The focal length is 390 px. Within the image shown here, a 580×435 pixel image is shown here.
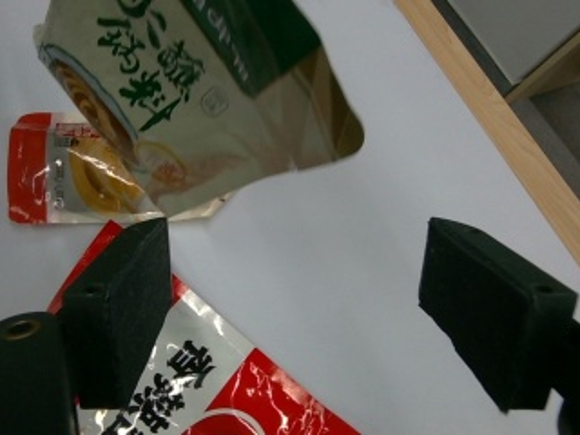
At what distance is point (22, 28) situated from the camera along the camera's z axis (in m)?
0.304

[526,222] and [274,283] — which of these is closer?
[274,283]

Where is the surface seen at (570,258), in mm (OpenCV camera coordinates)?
(253, 37, 372)

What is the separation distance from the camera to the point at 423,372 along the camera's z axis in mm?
286

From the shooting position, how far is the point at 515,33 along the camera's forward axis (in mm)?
1322

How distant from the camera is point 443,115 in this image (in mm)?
404

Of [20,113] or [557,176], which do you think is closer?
[20,113]

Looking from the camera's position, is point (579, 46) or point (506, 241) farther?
point (579, 46)

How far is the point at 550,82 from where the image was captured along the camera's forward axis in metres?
1.431

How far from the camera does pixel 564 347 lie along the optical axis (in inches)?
2.78

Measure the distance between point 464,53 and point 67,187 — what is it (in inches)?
18.37

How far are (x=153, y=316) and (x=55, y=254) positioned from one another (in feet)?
0.658

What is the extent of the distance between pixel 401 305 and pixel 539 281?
24.0 cm

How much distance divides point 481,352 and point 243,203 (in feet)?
0.760

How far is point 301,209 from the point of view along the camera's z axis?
311 millimetres

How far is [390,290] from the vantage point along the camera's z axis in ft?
1.001

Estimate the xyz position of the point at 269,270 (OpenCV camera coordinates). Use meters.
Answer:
(-0.015, 0.039, 0.283)
